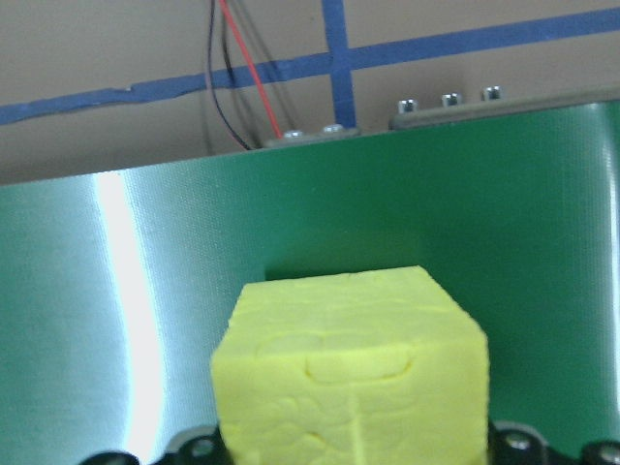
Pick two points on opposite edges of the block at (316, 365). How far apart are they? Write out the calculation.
Physical span ≈ 6.6 cm
Endpoints: (210, 365), (488, 365)
Apparent span = 488 - 210 = 278 px
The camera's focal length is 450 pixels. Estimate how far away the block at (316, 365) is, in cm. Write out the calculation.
Depth = focal length * physical span / apparent span = 450 * 6.6 / 278 = 10.7 cm
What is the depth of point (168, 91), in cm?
22.6
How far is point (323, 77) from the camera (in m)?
0.217
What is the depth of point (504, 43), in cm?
20.5
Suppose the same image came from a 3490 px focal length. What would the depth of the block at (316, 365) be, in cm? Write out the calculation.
Depth = focal length * physical span / apparent span = 3490 * 6.6 / 278 = 82.9 cm
